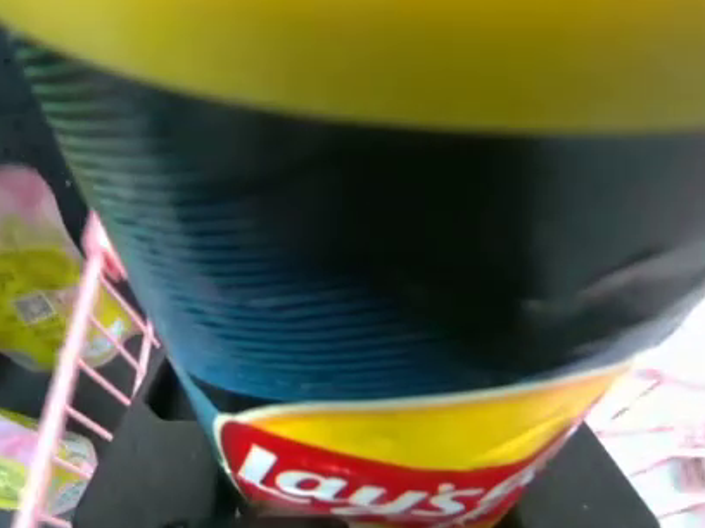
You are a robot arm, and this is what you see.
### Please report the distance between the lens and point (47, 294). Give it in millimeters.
349 mm

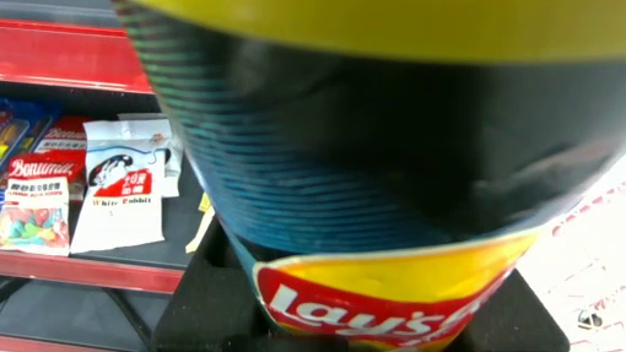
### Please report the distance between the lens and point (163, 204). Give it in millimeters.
648 mm

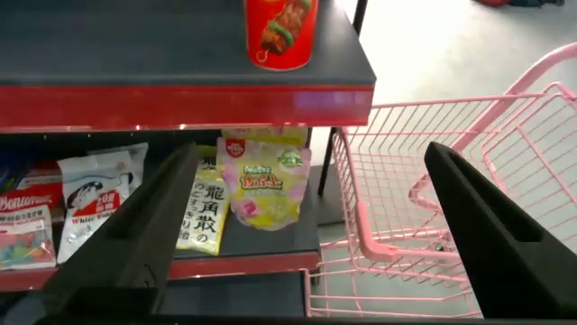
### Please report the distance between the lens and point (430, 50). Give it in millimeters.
2239 mm

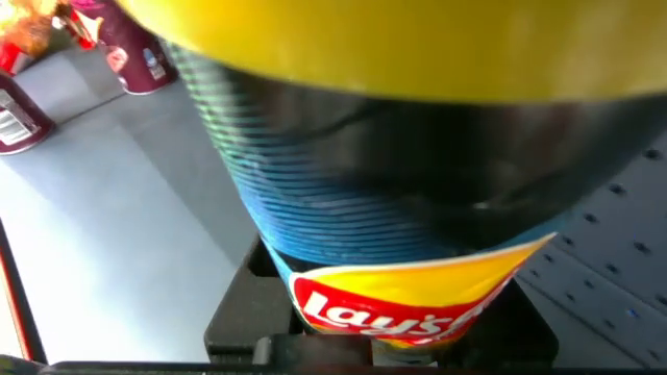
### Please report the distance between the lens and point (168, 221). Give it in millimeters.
309 mm

